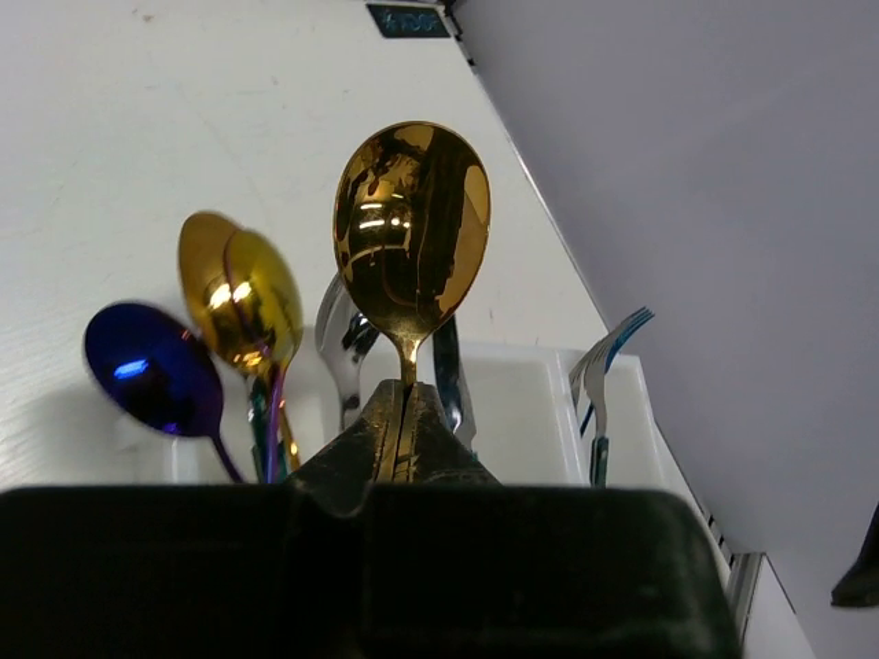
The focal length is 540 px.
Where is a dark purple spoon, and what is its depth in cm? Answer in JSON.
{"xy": [147, 360], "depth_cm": 18.2}
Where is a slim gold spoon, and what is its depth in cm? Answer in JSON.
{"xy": [267, 302], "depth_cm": 21.4}
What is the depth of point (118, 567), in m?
0.031
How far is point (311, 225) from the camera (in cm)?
35.3
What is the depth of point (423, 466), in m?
0.087
